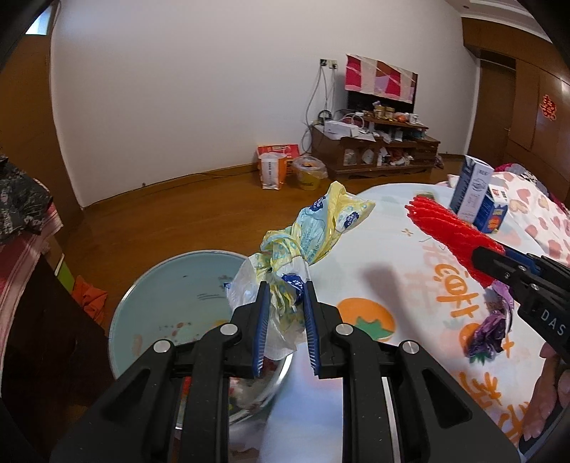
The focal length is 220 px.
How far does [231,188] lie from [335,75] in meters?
1.435

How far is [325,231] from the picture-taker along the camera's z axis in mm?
155

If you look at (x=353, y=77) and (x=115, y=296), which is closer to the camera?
(x=115, y=296)

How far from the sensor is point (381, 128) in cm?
173.8

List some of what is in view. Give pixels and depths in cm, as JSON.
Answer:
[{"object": "bowl", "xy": [150, 278], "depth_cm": 25.3}, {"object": "knotted yellow bag", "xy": [314, 228], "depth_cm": 15.6}, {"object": "floor", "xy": [185, 210], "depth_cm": 149.3}]

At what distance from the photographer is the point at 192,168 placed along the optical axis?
5.847 ft

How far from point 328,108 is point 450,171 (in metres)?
1.954

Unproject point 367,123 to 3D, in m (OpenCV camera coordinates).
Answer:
(0.710, -0.964, 1.638)

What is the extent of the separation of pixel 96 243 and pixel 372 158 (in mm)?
2401

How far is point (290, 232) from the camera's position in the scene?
151 mm

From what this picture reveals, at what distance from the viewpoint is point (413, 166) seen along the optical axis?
6.565 feet

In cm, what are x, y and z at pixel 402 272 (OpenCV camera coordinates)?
(14.5, 4.7, 24.2)

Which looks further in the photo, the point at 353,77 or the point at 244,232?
the point at 353,77

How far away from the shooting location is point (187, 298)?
311 mm

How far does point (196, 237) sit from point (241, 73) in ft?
4.414

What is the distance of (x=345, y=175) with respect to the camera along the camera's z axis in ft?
5.826

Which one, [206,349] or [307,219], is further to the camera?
[307,219]

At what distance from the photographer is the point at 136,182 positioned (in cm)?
164.4
